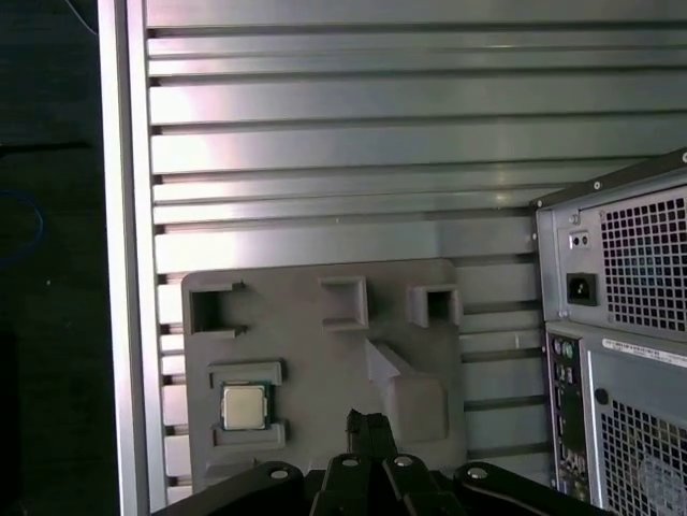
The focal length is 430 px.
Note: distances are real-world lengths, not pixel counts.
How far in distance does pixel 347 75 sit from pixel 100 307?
42.42 inches

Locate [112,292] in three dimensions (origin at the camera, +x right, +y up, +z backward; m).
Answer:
(-0.183, -0.023, -0.332)

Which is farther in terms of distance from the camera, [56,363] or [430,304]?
[56,363]

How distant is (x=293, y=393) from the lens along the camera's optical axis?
0.33 metres

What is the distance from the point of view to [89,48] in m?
1.18

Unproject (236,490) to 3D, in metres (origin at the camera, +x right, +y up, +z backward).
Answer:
(-0.024, -0.051, -0.094)

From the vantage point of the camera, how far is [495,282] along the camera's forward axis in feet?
1.16

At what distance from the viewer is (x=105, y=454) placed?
1.13 meters

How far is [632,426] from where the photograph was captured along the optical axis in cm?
25.3

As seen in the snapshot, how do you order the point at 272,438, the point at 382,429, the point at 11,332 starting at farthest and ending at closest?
the point at 11,332 → the point at 272,438 → the point at 382,429

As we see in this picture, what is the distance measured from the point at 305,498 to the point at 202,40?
0.36 meters

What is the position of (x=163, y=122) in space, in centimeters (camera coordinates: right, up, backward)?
(-14.5, 11.4, -33.9)

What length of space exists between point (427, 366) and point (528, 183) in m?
0.18

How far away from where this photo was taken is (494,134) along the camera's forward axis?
35.8cm

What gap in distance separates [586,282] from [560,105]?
15.8 cm

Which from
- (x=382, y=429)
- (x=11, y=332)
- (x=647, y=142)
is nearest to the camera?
(x=382, y=429)

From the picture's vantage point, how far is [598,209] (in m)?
0.29

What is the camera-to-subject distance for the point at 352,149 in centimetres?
34.9

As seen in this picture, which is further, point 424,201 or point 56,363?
point 56,363

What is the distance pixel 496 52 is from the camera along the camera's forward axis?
1.184 feet

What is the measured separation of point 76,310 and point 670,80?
131.0cm

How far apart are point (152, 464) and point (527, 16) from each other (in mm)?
486
